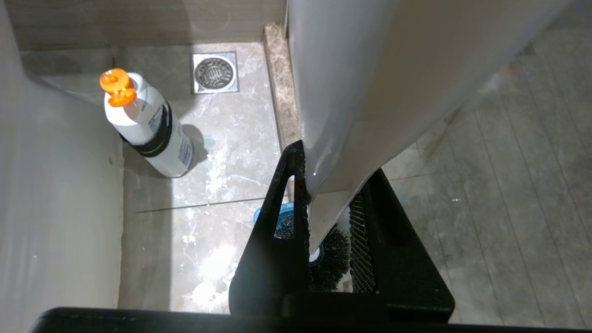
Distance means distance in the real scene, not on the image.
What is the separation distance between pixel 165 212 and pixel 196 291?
0.505 ft

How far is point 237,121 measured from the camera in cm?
62.8

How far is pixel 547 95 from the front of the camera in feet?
2.377

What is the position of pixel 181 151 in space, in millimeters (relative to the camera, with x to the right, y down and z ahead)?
(-203, -27, 520)

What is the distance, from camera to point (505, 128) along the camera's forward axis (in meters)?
0.686

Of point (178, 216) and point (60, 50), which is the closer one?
point (178, 216)

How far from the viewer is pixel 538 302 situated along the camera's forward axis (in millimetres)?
573

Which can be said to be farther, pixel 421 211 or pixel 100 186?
pixel 421 211

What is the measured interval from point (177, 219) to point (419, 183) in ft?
1.601

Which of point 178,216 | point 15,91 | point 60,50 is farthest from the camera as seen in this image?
point 60,50

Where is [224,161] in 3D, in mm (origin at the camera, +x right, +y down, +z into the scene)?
(-147, -11, 598)

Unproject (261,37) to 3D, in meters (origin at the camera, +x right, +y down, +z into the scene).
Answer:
(-0.083, -0.295, 0.677)

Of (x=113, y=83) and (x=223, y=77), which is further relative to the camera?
(x=223, y=77)

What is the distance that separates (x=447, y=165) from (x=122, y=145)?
67.2 centimetres

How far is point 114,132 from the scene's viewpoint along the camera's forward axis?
55.9 cm

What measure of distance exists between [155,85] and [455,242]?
2.284 ft

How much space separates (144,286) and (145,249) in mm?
61

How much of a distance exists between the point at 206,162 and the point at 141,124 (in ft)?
0.722

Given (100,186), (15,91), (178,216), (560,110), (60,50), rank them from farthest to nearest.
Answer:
(560,110)
(60,50)
(178,216)
(100,186)
(15,91)

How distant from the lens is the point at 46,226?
34.6cm

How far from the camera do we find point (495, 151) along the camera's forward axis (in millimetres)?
664

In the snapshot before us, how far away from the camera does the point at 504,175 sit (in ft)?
2.125

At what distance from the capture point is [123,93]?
0.328 meters
